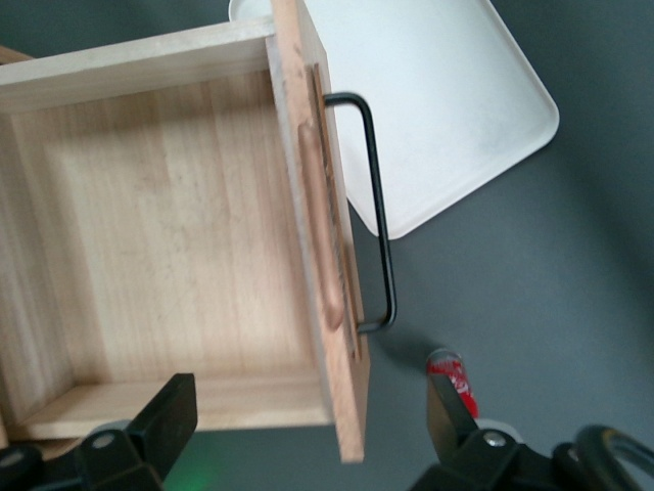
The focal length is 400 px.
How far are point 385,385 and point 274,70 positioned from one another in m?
0.46

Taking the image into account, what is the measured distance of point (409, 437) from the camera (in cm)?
57.7

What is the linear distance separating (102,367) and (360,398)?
10.47 inches

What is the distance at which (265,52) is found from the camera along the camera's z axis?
27.9 cm

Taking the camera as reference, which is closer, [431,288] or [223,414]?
[223,414]

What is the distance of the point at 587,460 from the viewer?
0.09 m

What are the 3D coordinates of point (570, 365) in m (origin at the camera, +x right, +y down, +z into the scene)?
(0.318, 0.160, 0.520)

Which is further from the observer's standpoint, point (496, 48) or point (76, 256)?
point (496, 48)

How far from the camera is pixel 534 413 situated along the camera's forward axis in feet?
1.77

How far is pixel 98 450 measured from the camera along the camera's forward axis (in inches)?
3.75

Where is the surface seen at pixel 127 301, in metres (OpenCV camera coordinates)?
(-0.193, 0.052, 0.369)

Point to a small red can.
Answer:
(455, 380)

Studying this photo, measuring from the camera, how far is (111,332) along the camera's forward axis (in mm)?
375

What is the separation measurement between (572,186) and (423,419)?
1.229 ft

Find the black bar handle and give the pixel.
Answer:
(379, 208)

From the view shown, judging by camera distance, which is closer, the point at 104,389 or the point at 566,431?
the point at 104,389

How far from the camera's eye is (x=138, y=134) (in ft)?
1.13

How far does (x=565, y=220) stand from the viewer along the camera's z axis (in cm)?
48.9

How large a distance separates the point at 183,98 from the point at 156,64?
54 mm
